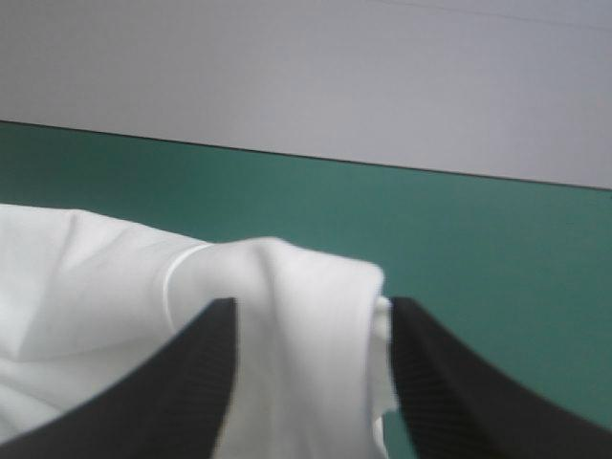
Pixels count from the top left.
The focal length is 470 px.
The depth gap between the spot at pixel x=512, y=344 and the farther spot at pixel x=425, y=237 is 0.041 meters.
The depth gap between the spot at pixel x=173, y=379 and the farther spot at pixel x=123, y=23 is 0.329 meters.
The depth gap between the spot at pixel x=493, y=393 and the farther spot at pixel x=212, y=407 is 0.024 meters.
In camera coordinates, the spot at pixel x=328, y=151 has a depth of 0.352 meters.
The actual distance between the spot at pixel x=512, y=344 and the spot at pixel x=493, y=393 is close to 0.219 meters.
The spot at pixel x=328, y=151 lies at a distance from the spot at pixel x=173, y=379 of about 0.282 meters.
